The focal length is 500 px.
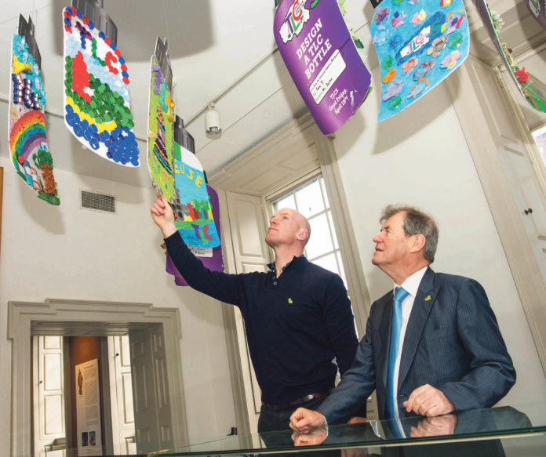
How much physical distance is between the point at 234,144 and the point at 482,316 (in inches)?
150

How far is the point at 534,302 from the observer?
291 centimetres

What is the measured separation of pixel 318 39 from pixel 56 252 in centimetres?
342

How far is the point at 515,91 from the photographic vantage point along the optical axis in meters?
3.64

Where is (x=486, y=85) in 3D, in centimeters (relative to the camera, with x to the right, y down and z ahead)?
(151, -102, 354)

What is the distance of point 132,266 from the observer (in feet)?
16.7

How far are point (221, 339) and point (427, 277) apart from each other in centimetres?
400

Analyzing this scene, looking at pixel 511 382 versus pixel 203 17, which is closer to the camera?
pixel 511 382

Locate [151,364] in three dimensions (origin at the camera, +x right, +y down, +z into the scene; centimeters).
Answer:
(-126, 141, 518)

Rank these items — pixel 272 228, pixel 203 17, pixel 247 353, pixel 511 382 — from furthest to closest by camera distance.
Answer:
pixel 247 353 → pixel 203 17 → pixel 272 228 → pixel 511 382

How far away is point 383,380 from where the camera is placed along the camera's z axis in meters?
1.70

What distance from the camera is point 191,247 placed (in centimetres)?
247

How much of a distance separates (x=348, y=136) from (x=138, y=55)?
1.77m

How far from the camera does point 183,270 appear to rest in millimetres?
2398

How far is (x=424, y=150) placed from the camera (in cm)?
360

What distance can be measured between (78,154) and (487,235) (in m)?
3.66

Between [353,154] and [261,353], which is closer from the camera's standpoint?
[261,353]

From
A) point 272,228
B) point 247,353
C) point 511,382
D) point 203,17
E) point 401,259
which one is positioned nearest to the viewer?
point 511,382

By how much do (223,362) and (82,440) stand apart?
3.89 m

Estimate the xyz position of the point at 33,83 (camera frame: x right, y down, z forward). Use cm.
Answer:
(-105, -64, 219)

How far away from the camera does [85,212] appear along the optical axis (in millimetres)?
4969

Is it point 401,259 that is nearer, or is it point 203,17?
point 401,259

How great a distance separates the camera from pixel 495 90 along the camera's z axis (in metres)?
3.59
